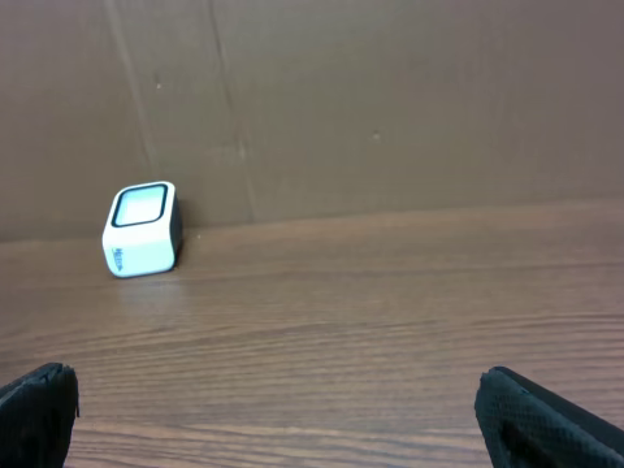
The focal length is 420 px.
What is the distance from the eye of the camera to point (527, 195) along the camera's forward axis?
60.9cm

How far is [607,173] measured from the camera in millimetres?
588

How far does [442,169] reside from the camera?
1.979 feet

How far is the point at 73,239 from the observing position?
2.258 feet

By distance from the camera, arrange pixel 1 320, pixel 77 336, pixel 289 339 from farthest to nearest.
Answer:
1. pixel 1 320
2. pixel 77 336
3. pixel 289 339

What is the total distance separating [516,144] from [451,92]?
0.373 ft

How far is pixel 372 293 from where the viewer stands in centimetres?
45.4

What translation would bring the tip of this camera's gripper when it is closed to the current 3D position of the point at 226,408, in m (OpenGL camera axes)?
(-0.060, -0.105, -0.236)

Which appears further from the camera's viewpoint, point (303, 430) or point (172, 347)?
point (172, 347)

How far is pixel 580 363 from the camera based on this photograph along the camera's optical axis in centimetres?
34.0

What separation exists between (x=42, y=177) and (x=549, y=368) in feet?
2.404

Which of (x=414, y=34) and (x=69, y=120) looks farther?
(x=69, y=120)

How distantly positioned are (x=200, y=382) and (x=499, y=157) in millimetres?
480

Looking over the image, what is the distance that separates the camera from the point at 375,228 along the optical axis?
0.594m

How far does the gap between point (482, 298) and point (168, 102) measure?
48.1 centimetres

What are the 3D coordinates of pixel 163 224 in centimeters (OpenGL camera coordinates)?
(-19.3, 1.3, -53.3)

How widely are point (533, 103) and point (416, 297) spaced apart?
313 millimetres

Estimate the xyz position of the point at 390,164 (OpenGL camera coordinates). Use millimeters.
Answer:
(110, 98, -606)

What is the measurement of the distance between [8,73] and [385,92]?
55.3 cm

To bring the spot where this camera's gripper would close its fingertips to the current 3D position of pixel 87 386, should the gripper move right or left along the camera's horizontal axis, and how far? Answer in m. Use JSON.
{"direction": "left", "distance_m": 0.196}

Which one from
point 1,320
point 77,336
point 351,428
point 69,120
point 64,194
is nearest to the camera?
point 351,428

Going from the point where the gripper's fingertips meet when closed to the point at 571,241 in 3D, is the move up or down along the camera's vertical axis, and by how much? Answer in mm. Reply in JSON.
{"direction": "up", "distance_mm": 26}

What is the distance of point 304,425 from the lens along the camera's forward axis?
31.0 centimetres

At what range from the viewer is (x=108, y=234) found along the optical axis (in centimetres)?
52.8

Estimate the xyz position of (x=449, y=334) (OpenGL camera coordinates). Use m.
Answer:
(0.121, -0.089, -0.383)

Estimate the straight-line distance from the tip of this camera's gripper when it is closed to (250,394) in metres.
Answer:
0.270
